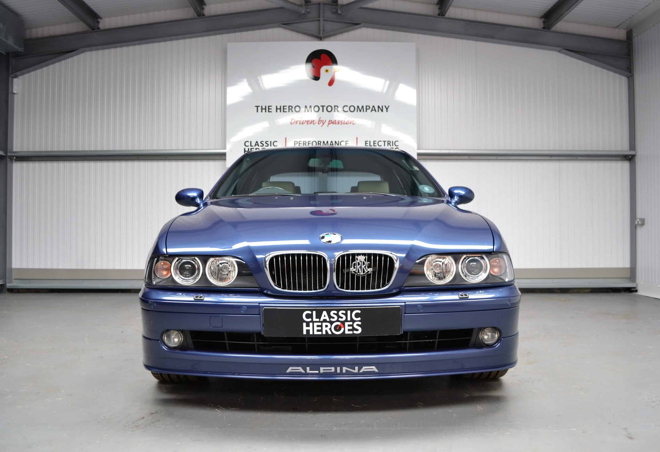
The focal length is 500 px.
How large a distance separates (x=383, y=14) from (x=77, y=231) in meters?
5.46

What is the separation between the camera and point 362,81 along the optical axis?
7.02 meters

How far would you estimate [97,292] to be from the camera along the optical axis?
7.10 m

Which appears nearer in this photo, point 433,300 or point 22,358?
point 433,300

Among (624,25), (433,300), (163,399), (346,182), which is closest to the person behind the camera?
(433,300)

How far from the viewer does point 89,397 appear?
8.14 ft

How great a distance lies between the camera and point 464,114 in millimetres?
7238

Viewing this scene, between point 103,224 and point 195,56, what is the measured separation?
9.16ft

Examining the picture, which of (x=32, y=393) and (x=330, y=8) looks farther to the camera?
(x=330, y=8)

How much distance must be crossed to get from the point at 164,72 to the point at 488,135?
4.81 meters

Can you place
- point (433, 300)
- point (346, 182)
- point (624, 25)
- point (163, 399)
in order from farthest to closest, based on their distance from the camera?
point (624, 25) > point (346, 182) > point (163, 399) > point (433, 300)

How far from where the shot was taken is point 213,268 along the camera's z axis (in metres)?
2.08

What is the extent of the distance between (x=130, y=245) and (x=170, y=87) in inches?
93.7

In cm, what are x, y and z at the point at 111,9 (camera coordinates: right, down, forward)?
(-311, -308, 713)

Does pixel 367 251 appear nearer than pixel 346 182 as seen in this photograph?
Yes

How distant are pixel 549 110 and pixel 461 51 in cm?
153

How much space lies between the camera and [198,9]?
281 inches

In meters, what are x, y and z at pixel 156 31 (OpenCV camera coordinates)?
(-2.51, -2.83, 7.25)

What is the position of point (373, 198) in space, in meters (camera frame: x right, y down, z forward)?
(0.25, -0.15, 2.79)

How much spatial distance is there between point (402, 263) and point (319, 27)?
602 cm

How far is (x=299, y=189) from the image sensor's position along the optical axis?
3100mm

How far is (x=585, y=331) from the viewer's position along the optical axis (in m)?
4.09

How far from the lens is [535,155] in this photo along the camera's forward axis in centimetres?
721
